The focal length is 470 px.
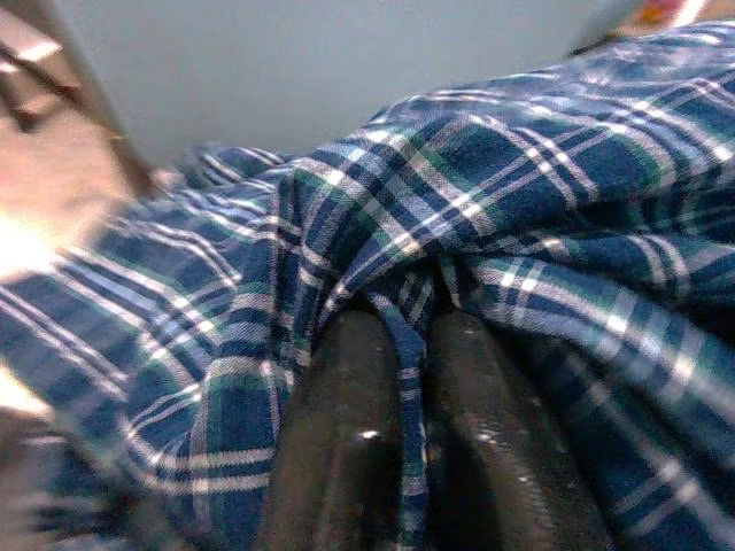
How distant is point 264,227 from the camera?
0.318 ft

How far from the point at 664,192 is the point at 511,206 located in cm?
2.9

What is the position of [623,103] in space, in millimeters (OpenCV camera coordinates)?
(53, -37, 101)

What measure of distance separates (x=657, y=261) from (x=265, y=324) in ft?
0.231

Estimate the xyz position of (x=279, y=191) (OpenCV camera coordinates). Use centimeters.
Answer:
(-2.0, -1.8, 9.9)

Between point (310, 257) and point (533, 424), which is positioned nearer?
point (533, 424)

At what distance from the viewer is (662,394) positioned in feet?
0.217

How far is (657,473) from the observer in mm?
70

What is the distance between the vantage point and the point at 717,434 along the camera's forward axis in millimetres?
64

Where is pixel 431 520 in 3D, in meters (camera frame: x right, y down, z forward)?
(0.008, 0.036, 0.069)

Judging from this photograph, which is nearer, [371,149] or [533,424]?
[533,424]

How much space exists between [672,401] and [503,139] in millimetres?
53

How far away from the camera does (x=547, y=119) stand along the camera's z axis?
97 mm

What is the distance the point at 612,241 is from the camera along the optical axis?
0.080 meters

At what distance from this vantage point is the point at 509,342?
8.1 cm

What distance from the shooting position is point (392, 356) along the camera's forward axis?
71 mm

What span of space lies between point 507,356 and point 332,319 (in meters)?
0.030

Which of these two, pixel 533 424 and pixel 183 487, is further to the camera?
pixel 183 487

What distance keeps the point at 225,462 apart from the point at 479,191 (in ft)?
0.218

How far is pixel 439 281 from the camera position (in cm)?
8.9
